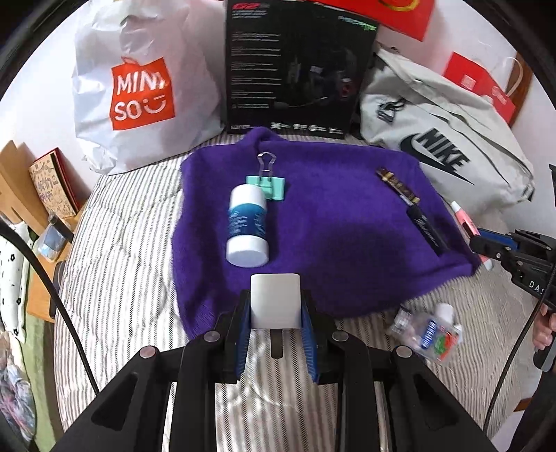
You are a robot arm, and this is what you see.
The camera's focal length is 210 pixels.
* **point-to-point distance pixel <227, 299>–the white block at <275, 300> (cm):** 8
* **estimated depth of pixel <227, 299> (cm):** 17
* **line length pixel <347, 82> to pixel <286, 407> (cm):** 41
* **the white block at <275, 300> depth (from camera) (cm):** 10
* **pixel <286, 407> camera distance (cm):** 14
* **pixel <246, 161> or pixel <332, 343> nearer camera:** pixel <332, 343>
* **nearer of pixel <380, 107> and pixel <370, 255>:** pixel <370, 255>
